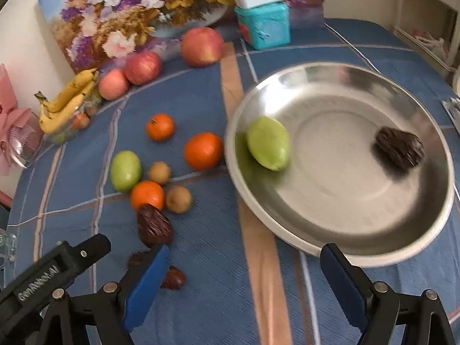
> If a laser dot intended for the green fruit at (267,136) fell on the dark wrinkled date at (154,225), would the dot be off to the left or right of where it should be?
left
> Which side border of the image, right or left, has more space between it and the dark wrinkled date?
right
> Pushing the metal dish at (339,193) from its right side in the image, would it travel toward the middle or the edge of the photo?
the middle
